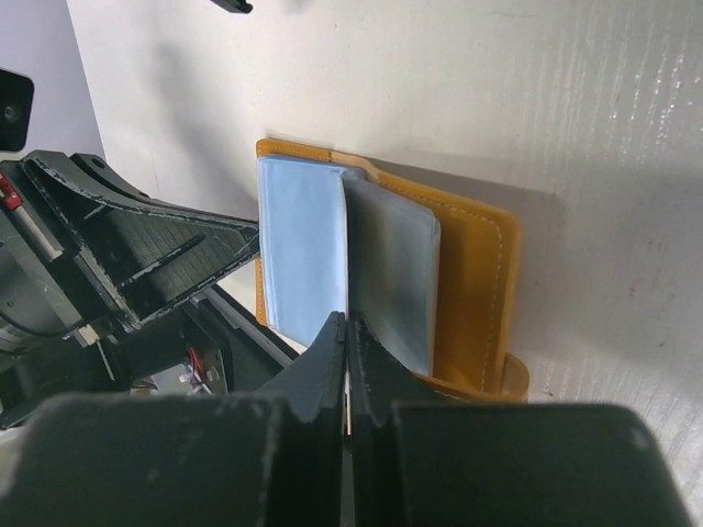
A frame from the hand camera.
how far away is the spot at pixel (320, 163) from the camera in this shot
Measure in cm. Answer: approximately 18.6 centimeters
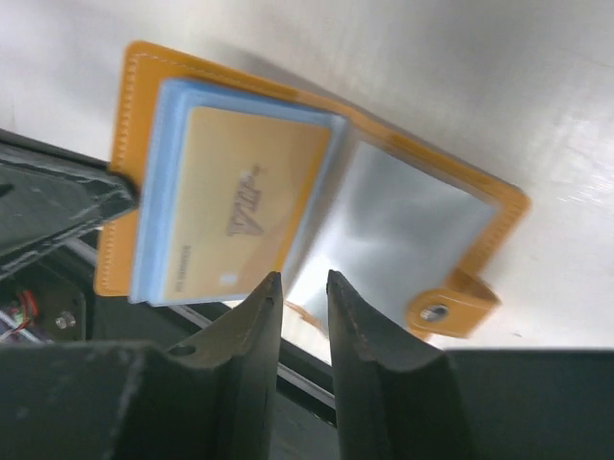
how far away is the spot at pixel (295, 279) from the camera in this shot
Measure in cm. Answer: approximately 19.0 centimeters
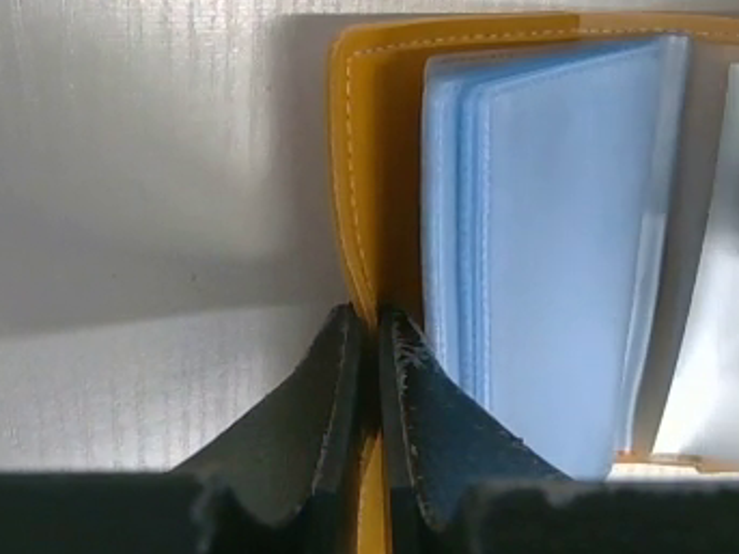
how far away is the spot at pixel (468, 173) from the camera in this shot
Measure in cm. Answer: approximately 12.9 centimeters
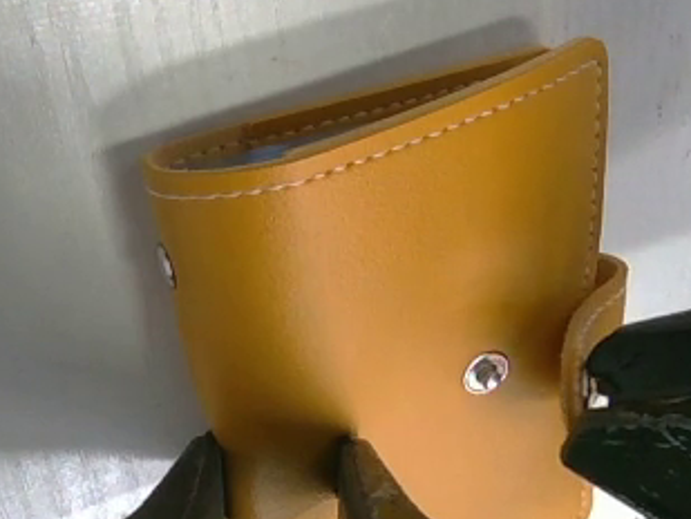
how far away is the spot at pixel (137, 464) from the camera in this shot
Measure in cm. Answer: approximately 14.5 centimeters
